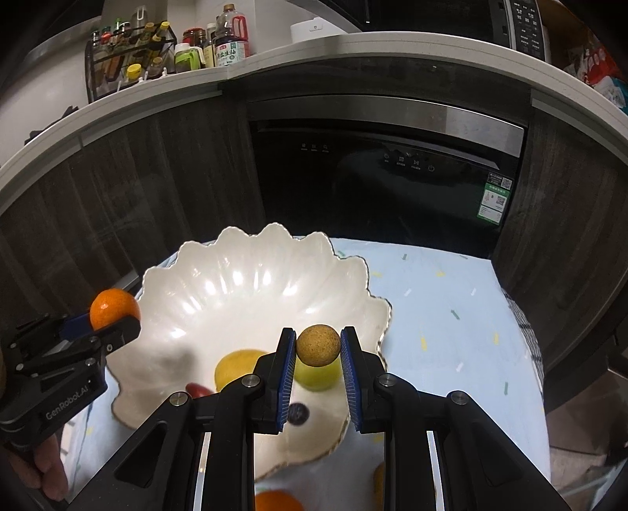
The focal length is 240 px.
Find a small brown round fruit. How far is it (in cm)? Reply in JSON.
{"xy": [319, 341], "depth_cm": 10.8}
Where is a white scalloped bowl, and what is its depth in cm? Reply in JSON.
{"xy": [227, 295], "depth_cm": 28.9}
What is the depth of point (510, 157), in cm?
24.6
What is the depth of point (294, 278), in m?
0.288
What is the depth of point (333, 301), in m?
0.257
